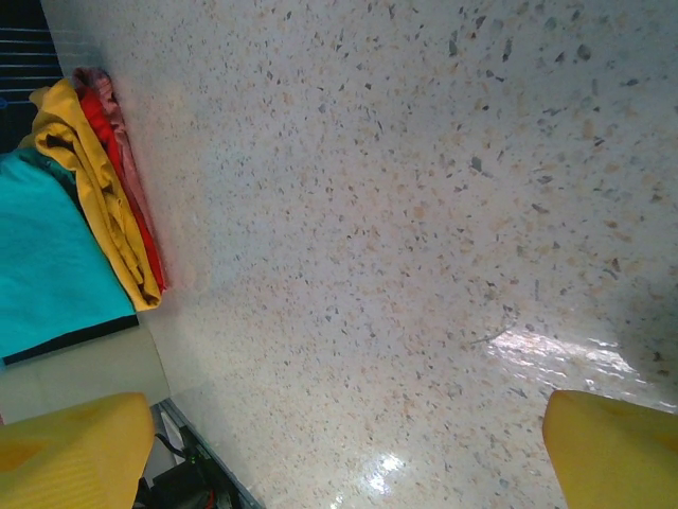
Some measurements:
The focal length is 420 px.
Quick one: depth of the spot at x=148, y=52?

The spot at x=148, y=52 sits about 30.1 centimeters away.

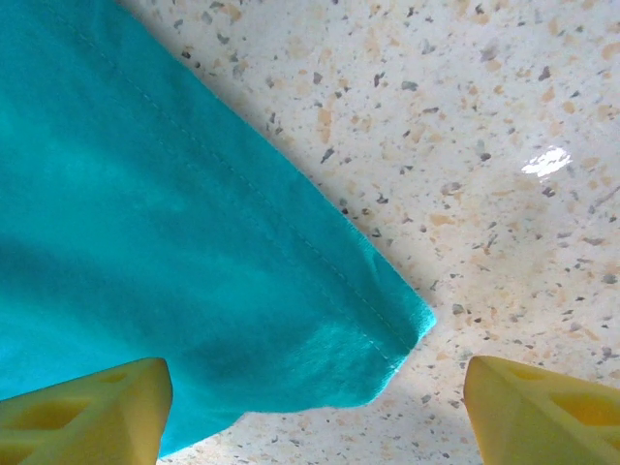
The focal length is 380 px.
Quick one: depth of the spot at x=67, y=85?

The spot at x=67, y=85 sits about 9.8 centimeters away.

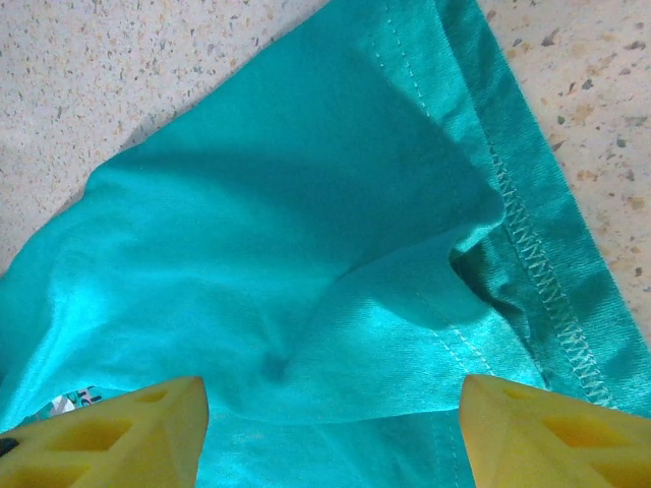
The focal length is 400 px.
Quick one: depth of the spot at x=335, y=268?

The spot at x=335, y=268 sits about 12.5 centimeters away.

